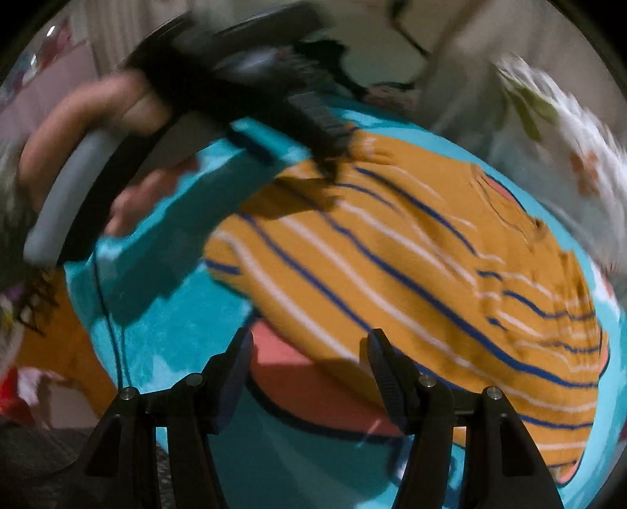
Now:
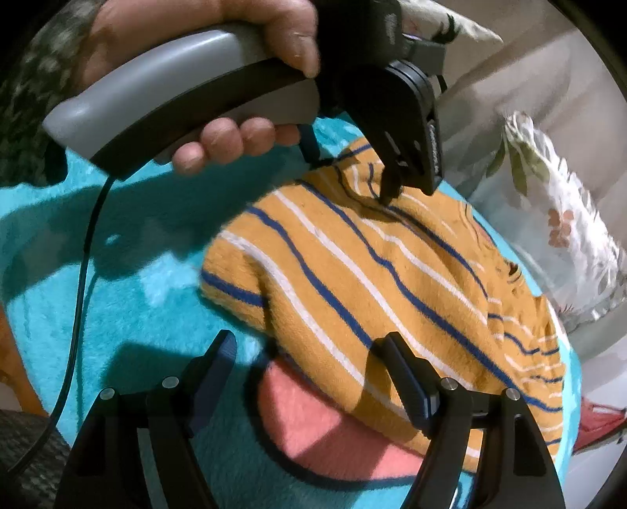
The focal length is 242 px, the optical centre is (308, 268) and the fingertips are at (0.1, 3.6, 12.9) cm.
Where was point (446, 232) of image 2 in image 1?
[427, 195]
